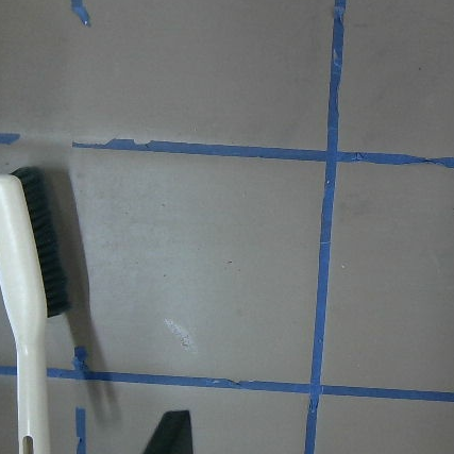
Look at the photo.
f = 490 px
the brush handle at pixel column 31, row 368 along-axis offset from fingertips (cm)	27.9
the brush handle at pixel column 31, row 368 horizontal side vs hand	left
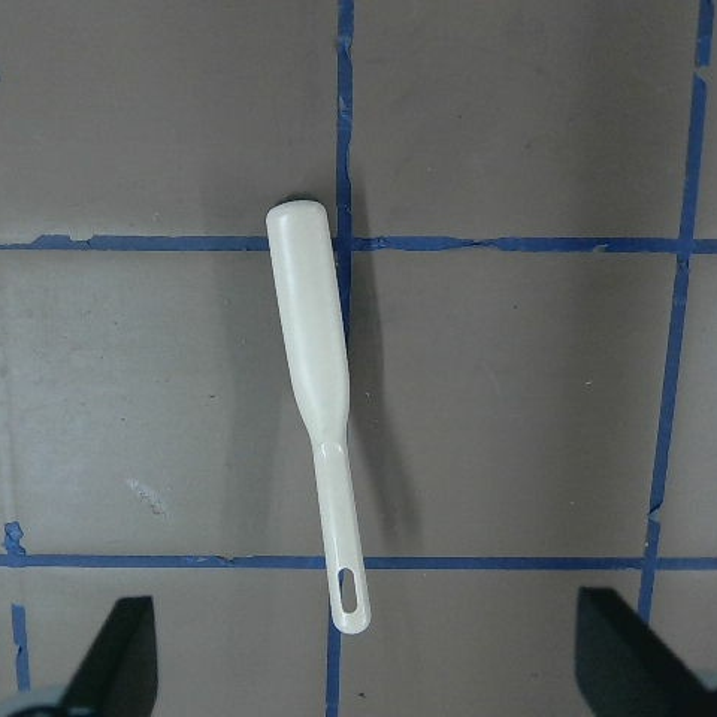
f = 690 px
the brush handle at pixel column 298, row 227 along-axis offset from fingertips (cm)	29.5
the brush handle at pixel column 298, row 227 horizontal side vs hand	left
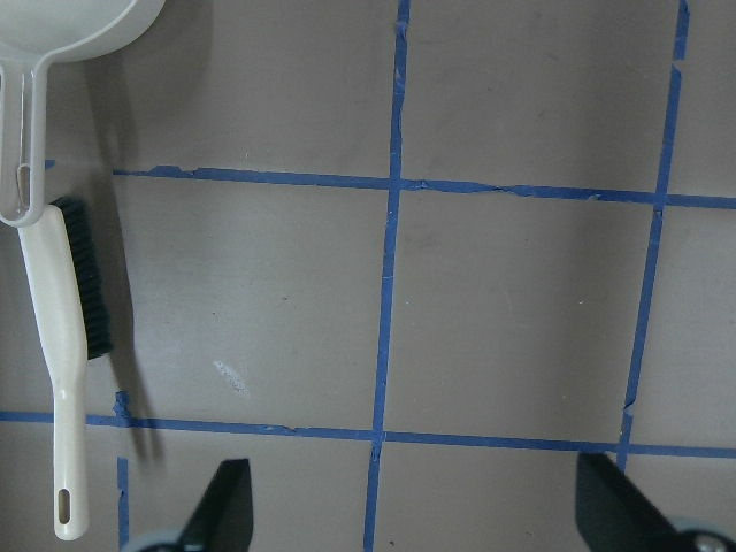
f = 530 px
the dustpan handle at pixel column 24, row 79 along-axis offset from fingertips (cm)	25.8
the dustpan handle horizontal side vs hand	left
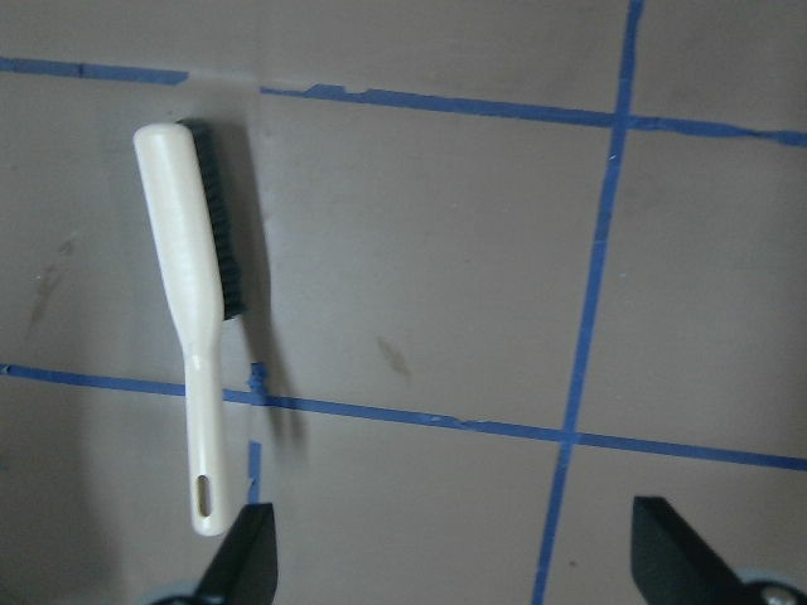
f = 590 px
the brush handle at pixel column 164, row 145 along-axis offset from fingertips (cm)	21.4
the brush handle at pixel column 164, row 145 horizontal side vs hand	left
